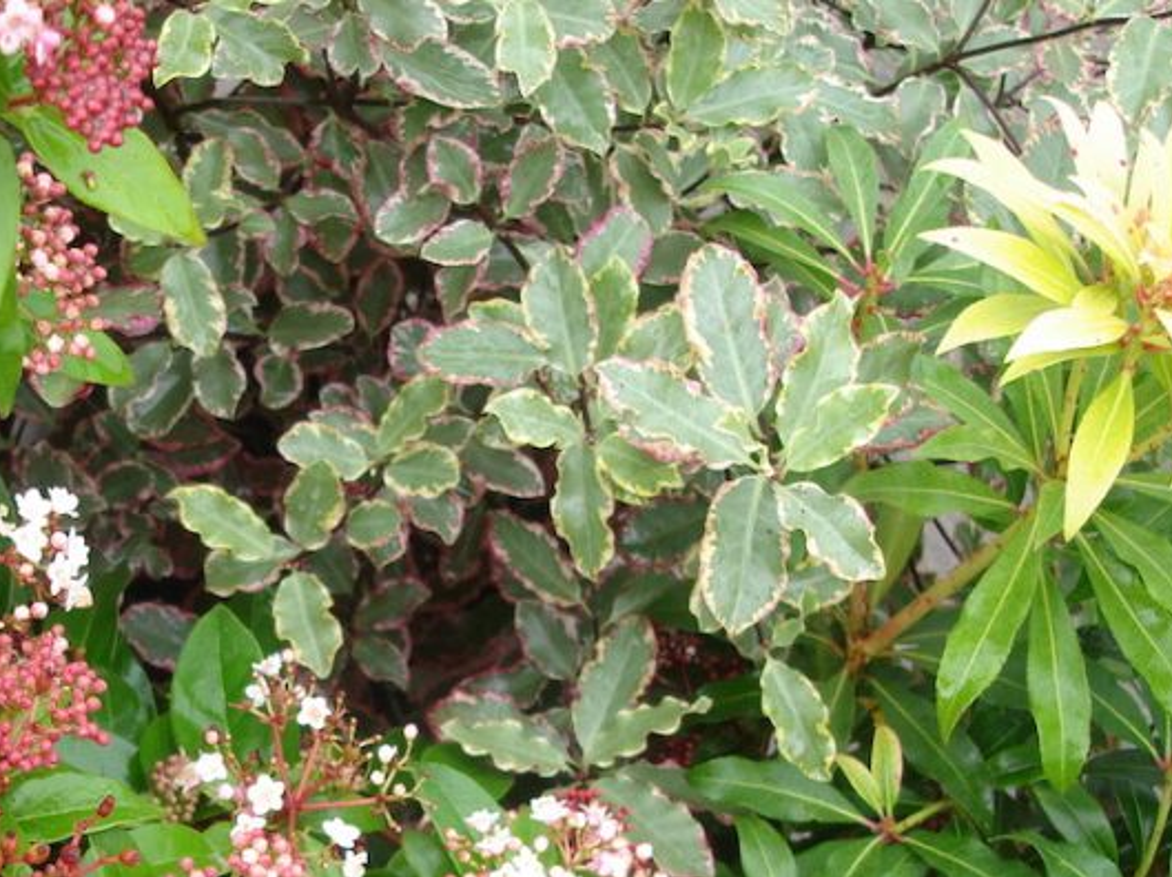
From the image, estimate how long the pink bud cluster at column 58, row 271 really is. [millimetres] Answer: 49 millimetres.
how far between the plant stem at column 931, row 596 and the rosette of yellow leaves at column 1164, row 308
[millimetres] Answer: 161 millimetres.
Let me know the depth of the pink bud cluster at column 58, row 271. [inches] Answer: 23.5 inches.
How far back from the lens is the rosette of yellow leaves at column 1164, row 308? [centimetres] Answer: 60.1 centimetres.
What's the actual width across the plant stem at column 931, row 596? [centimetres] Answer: 0.6 centimetres.
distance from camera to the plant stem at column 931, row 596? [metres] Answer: 0.741 metres.
